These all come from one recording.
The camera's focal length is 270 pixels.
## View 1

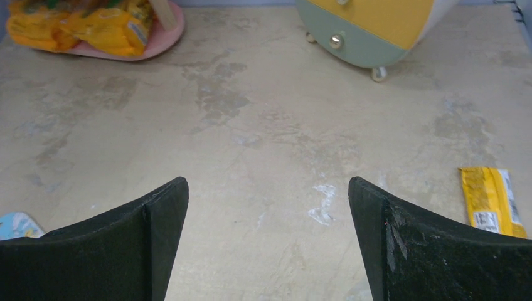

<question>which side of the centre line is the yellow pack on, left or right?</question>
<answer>Right.</answer>
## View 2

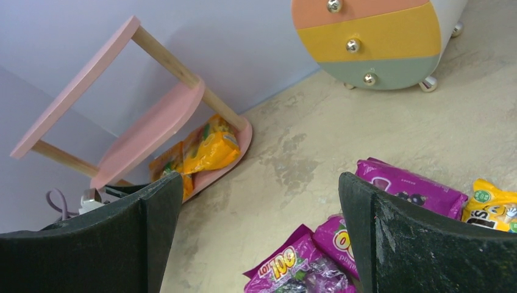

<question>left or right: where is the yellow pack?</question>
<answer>Right.</answer>
